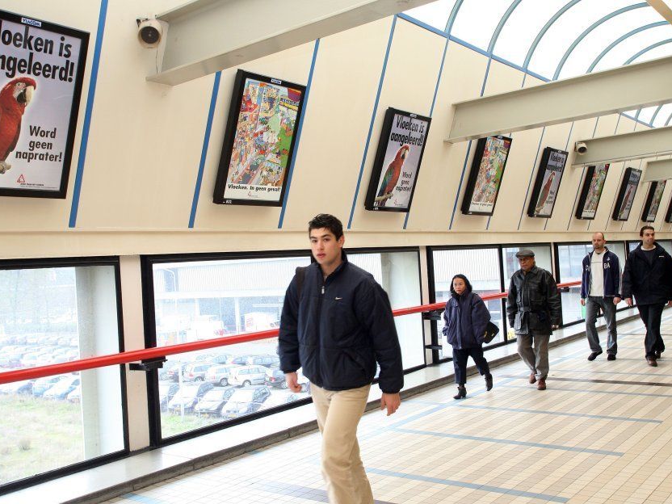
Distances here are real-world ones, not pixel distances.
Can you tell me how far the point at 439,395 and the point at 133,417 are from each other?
372 centimetres

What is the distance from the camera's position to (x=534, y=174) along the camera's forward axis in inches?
502

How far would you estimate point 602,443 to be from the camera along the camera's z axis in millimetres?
5711

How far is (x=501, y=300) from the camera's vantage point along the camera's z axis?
12.0 m

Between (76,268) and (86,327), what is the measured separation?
0.54 metres

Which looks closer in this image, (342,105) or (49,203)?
(49,203)

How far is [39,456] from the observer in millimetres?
5452

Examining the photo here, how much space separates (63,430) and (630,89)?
7.37 meters

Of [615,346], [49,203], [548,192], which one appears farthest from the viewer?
[548,192]

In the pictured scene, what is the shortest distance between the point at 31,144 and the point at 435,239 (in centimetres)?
666

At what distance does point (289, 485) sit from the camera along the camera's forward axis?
199 inches

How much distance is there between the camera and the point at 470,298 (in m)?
7.79

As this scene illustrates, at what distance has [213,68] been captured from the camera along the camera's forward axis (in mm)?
5428

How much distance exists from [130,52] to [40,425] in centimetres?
312

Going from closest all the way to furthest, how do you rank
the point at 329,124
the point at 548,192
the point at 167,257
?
the point at 167,257 → the point at 329,124 → the point at 548,192

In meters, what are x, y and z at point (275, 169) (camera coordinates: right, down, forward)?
(-0.63, -0.87, 7.13)

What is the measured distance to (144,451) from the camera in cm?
607

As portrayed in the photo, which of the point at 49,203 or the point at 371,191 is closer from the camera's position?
the point at 49,203

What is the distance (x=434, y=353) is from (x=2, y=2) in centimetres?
743

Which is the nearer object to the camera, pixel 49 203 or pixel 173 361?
pixel 49 203

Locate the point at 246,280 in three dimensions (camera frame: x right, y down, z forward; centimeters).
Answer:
(-99, 32, 750)

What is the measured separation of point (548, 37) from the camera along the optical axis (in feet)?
37.9

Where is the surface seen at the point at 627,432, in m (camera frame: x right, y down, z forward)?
(2.57, 1.59, 5.99)
